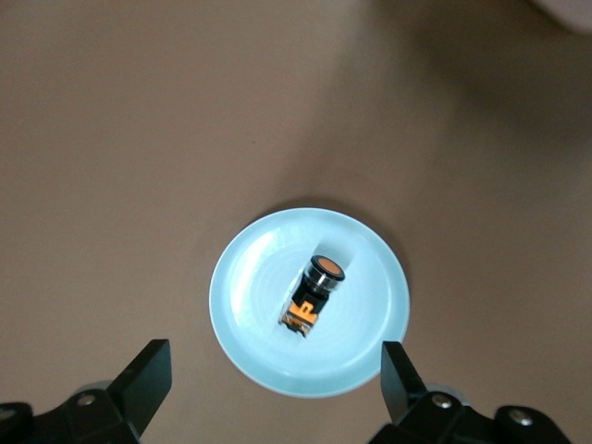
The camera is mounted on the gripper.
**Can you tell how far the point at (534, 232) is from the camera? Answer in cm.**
~32.8 centimeters

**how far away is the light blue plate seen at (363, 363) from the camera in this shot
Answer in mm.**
~348 millimeters

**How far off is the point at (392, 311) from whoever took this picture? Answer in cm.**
~33.8 centimeters

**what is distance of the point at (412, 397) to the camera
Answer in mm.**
~113 millimeters

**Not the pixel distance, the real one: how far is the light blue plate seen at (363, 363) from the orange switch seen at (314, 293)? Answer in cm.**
~9.8 centimeters

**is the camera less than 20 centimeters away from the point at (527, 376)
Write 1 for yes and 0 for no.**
0

